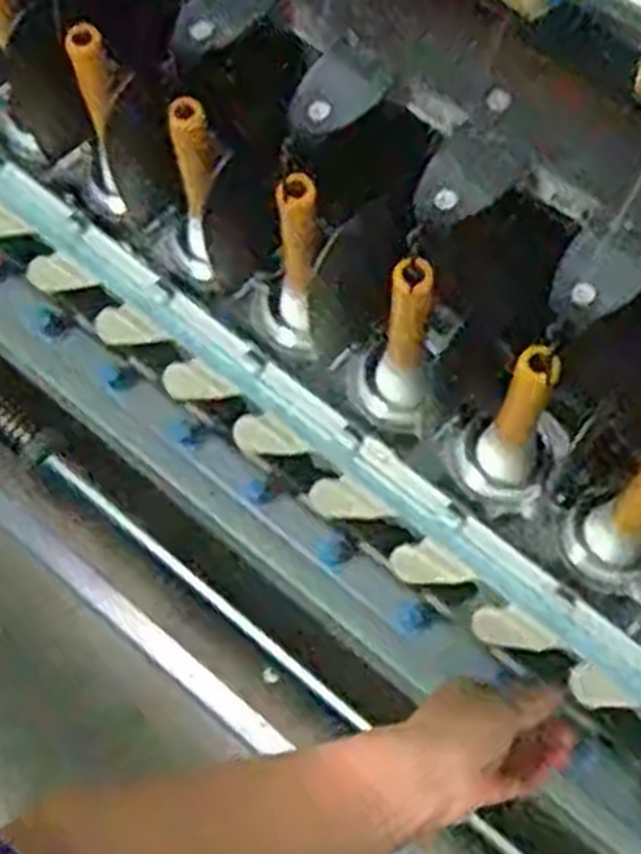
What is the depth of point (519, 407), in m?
0.53
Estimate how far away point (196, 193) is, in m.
0.59
